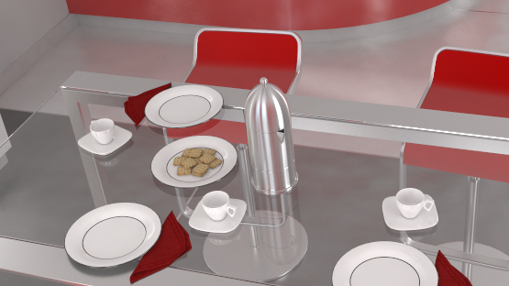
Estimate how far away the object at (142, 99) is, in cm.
227.1
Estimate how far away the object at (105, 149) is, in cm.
212.6
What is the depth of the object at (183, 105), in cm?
222.8
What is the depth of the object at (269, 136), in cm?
187.4
